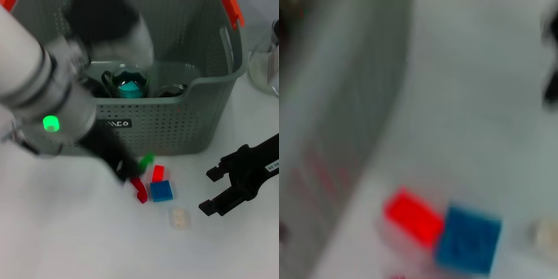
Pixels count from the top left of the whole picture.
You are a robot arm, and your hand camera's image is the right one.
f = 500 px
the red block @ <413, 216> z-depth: 26 cm.
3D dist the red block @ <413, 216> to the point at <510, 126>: 8 cm.
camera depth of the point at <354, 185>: 27 cm.
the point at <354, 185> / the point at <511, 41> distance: 13 cm.
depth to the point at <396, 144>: 29 cm.
